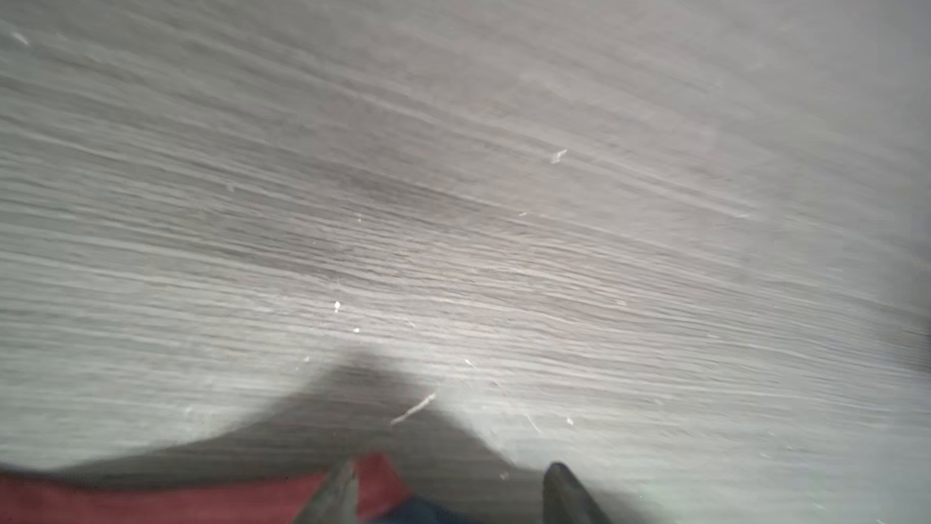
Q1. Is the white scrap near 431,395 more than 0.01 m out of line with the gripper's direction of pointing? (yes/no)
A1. yes

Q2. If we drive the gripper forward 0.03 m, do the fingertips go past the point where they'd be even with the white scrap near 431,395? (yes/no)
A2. no

